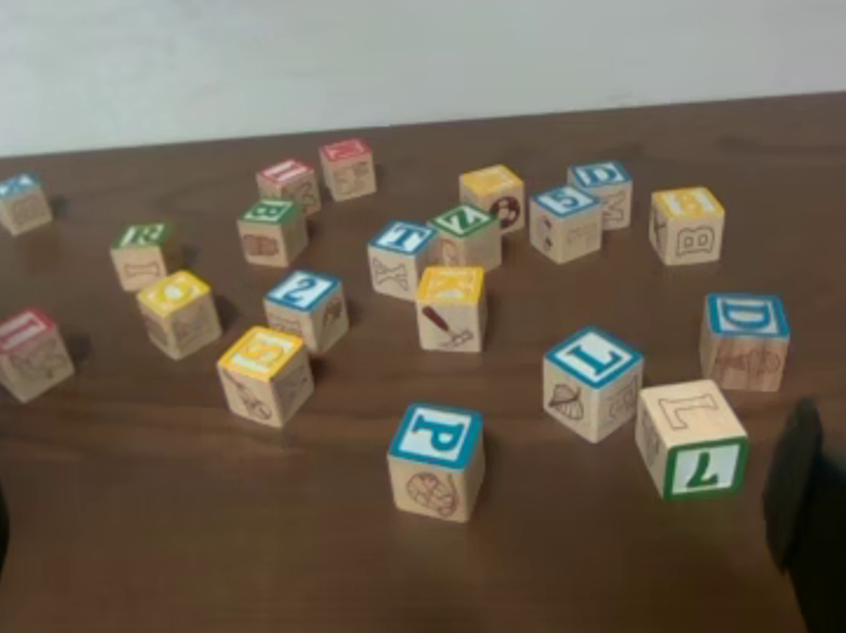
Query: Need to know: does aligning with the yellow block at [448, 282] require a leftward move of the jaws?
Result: No.
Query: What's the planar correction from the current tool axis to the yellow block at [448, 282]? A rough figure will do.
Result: Shift 3 centimeters right and 10 centimeters down.
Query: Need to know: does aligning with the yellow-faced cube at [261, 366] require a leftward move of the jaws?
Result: Yes.
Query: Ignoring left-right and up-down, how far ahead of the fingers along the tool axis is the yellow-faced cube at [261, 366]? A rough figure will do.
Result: It's 21 centimeters.
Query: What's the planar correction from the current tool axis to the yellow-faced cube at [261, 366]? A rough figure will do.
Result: Move 5 centimeters left and 12 centimeters down.
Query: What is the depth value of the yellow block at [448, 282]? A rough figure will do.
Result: Somewhere near 37 centimeters.
